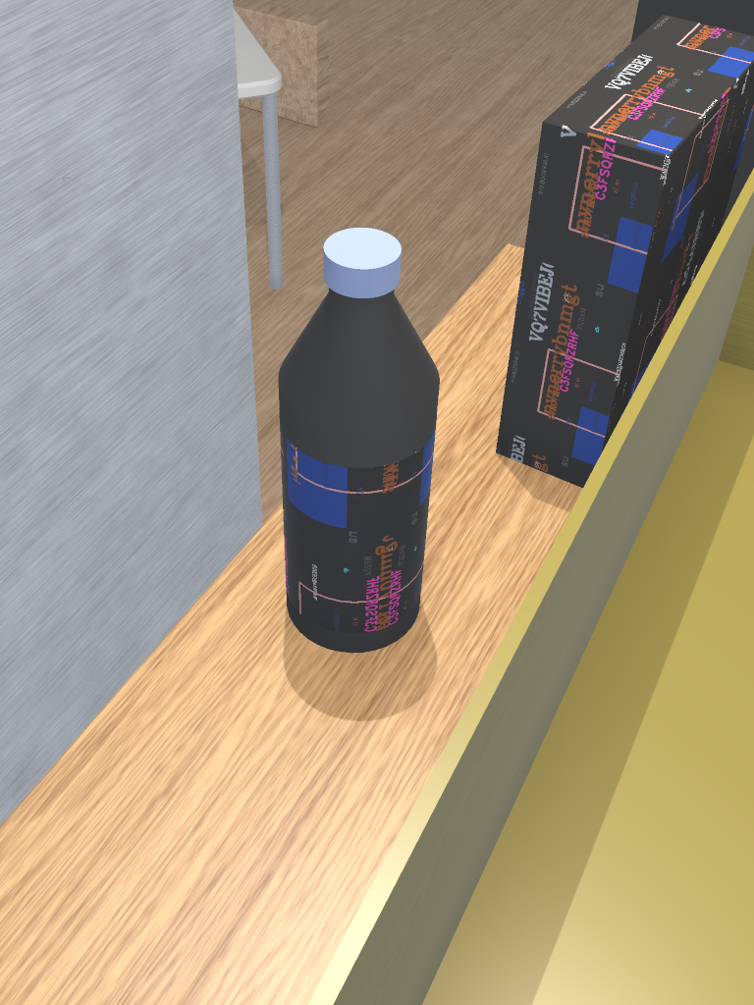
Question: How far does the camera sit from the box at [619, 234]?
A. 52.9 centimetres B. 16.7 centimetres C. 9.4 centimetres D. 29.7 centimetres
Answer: A

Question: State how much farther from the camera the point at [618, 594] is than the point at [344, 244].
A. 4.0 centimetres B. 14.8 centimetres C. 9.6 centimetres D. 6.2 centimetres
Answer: B

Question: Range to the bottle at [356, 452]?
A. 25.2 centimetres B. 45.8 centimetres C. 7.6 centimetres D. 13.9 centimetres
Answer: B

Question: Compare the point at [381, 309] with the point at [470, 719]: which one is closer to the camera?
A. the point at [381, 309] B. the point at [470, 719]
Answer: B

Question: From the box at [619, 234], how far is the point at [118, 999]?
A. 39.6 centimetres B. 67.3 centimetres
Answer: A

